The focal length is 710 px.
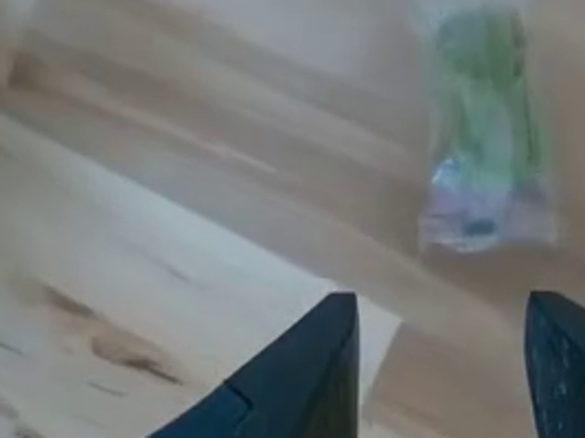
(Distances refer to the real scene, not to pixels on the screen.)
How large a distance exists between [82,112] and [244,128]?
5.4 centimetres

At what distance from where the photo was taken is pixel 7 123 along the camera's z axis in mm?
237

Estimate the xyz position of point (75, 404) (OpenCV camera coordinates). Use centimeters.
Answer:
(-6.9, 6.0, 24.1)

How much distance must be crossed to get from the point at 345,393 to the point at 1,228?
188mm

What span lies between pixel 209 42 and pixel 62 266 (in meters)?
0.09

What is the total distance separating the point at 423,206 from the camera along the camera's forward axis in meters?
0.19

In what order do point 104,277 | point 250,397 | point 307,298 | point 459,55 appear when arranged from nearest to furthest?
point 250,397 → point 459,55 → point 307,298 → point 104,277

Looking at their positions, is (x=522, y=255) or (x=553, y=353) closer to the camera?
(x=553, y=353)

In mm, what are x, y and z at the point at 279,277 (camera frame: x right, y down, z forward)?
(-3, 17, 211)

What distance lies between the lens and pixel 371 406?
0.674 ft

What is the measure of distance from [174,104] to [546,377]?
0.15m

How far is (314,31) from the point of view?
19.8cm

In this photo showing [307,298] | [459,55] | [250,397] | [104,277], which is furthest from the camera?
[104,277]

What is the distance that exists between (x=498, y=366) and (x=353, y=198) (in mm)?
62

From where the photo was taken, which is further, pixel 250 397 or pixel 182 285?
pixel 182 285

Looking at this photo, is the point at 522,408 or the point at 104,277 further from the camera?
the point at 104,277

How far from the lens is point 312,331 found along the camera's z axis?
0.09 meters

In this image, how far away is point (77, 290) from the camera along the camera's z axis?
0.773 ft

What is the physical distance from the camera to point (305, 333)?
0.09 metres

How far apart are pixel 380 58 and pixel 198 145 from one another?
60mm

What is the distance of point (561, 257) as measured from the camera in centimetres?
18.1

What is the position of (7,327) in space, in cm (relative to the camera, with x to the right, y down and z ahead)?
(-9.2, 3.5, 24.7)

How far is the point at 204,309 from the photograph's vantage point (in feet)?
0.72
